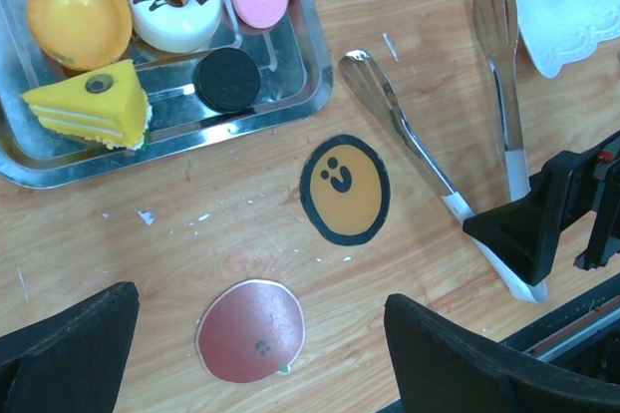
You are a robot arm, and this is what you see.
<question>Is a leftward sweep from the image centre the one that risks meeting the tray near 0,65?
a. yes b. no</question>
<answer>a. yes</answer>
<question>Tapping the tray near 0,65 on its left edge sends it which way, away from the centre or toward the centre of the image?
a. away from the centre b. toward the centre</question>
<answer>b. toward the centre</answer>
